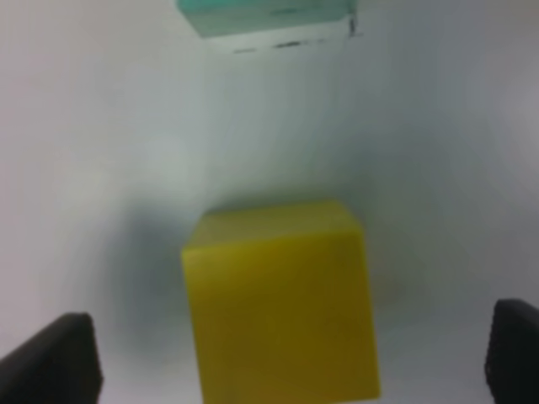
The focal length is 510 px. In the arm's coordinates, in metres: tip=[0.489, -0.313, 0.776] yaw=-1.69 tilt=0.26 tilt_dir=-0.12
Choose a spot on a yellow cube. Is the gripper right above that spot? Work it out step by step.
Yellow cube: at (281, 304)
Going straight down, the gripper lands at: (287, 335)
Error right in the image ≈ -0.002 m
Error up in the image ≈ 0.009 m
Image right, in the arm's axes = (cos(yaw), sin(yaw)) = (cos(-1.69), sin(-1.69)) = (-0.119, -0.993)
Image up, in the arm's axes = (-sin(yaw), cos(yaw)) = (0.993, -0.119)
Move = error right × image right + error up × image up = -0.002 × (-0.119, -0.993) + 0.009 × (0.993, -0.119) = (0.009, 0.001) m
New position = tip + move = (0.489, -0.313) + (0.009, 0.001) = (0.498, -0.312) m
Length of the move = √(0.009² + 0.001²) = 0.009 m
Lined up (within 0.02 m)? 0.009 < 0.02, so yes
